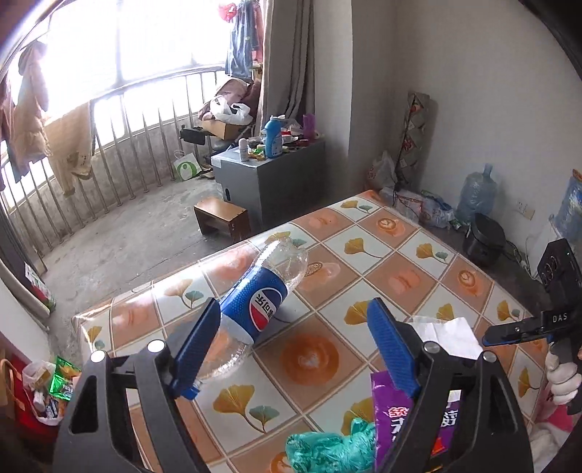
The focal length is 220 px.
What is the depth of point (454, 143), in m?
1.117
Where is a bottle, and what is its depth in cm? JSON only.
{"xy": [247, 307], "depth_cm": 22.6}
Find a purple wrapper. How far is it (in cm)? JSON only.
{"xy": [393, 404], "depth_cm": 14.8}
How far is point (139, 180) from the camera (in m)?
1.639
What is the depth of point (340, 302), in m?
0.297
